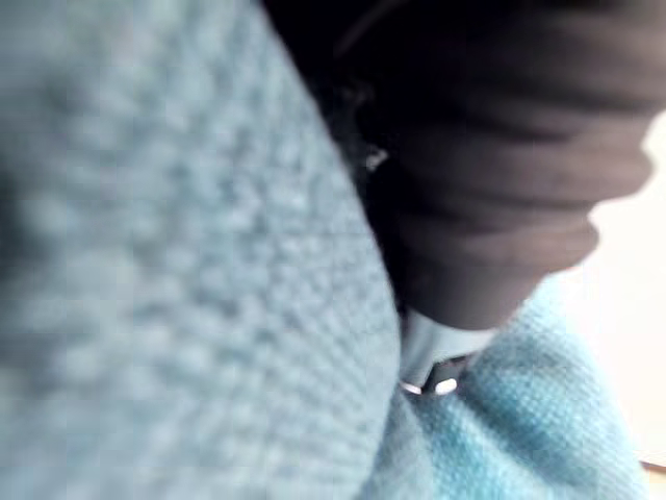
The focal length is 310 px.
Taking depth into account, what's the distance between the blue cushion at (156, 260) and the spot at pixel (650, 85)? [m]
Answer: approximately 0.136 m
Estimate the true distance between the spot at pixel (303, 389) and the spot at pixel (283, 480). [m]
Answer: approximately 0.019 m
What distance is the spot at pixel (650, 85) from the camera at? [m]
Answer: approximately 0.091 m
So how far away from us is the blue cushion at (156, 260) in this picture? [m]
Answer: approximately 0.033 m
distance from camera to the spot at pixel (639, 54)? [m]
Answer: approximately 0.086 m
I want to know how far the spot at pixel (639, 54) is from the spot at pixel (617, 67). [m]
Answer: approximately 0.006 m
